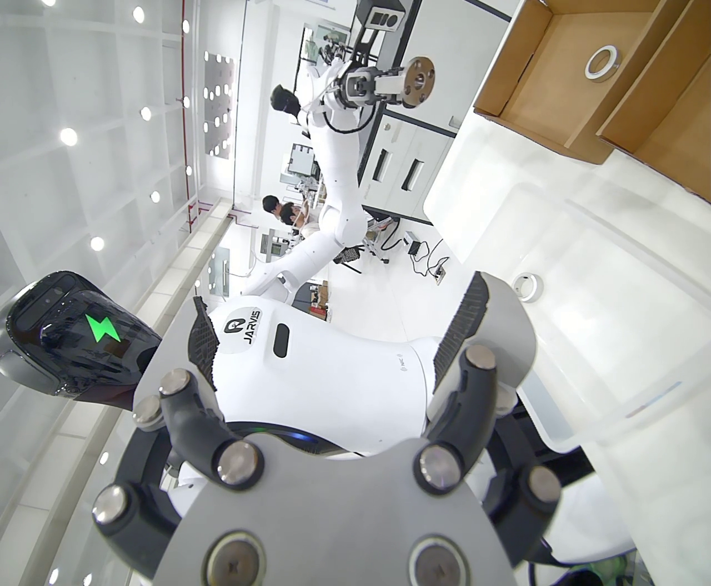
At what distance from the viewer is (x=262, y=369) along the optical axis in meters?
0.38

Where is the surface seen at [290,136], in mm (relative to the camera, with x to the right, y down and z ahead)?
(-986, -2769, 5088)

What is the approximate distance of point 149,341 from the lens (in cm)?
47.6

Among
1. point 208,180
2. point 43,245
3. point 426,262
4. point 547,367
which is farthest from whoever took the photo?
point 208,180

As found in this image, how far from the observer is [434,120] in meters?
0.93

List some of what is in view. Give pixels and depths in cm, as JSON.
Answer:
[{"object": "metal flange", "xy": [419, 80], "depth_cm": 33.9}]

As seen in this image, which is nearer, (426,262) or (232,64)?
(426,262)

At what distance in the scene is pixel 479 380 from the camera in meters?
0.07

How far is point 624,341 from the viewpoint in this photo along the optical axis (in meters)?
0.28

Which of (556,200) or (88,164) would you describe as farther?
(88,164)

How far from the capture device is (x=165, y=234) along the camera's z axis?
4893 mm

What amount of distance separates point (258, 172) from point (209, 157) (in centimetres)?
104.9

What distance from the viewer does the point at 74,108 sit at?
9.073 feet

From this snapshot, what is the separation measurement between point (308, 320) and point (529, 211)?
44.8 cm

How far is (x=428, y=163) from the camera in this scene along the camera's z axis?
104.5 cm

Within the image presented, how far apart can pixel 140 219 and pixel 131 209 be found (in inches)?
8.85

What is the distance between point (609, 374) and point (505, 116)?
0.54 m

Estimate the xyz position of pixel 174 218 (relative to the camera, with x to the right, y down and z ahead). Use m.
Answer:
(-3.213, -1.208, 5.126)
